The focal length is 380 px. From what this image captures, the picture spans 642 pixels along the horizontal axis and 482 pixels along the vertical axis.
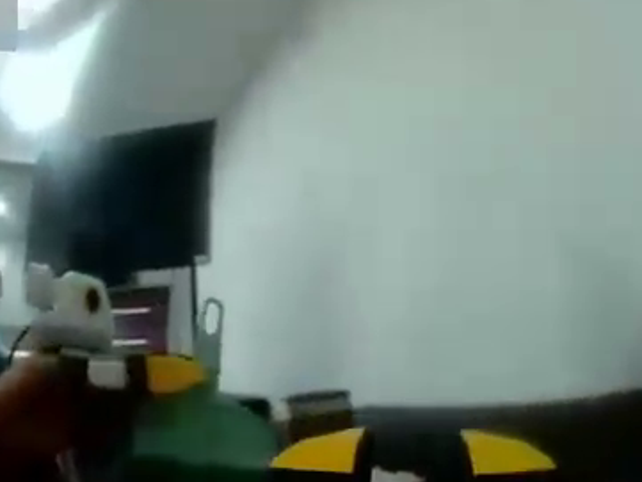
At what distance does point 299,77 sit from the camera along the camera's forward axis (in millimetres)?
1542

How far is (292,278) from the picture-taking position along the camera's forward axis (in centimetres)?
141.2

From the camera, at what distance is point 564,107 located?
0.560 metres

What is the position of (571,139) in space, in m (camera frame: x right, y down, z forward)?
(0.439, -0.194, 0.549)

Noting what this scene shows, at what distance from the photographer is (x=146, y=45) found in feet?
5.085

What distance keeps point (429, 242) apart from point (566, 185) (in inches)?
13.82

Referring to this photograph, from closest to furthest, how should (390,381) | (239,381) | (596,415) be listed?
(596,415)
(390,381)
(239,381)

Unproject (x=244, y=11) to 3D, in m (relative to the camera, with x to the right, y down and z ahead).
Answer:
(-0.416, -1.054, 1.498)

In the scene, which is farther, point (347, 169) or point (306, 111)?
point (306, 111)

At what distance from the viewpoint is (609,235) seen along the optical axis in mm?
480

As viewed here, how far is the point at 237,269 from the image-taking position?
6.496 feet

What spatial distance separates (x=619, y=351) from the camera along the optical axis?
1.444 feet

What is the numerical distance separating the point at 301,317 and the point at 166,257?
616 millimetres

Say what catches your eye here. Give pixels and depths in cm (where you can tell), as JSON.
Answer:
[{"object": "green mass", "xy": [200, 445]}, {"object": "dark screen", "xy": [128, 212], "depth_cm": 89.4}]

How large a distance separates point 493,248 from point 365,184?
469 mm

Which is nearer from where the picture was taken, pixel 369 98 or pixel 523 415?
pixel 523 415

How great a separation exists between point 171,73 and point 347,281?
154.6 centimetres

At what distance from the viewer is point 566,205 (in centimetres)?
55.3
